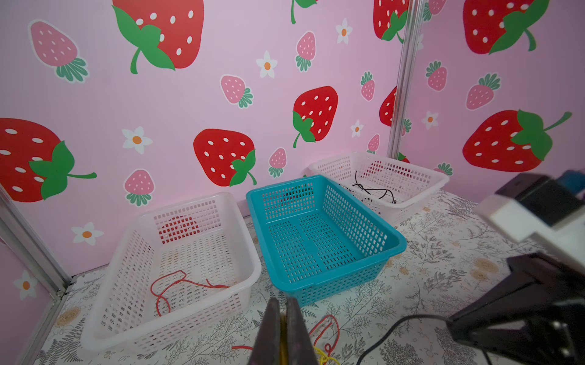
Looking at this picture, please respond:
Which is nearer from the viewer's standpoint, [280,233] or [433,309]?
[433,309]

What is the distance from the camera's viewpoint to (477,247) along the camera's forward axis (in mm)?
489

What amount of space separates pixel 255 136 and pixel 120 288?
0.47 m

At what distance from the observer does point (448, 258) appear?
1.541 feet

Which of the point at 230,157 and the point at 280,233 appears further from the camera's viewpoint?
the point at 230,157

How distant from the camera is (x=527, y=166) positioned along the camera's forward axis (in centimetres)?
56.4

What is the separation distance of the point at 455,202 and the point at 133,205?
0.96 metres

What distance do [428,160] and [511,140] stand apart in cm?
23.6

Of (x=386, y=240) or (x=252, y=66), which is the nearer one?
(x=386, y=240)

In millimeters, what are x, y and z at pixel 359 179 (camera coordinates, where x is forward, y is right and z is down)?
(809, 298, -43)

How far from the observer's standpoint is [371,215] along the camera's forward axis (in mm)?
455

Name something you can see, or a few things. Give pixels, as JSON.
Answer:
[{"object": "red cable", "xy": [217, 286]}]

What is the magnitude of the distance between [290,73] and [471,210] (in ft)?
2.18

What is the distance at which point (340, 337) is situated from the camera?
0.35m

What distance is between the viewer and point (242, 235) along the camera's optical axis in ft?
1.44

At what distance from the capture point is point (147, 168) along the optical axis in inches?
21.36

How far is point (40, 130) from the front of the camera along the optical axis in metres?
0.43

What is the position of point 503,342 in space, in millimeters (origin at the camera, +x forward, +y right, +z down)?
(182, 196, 125)
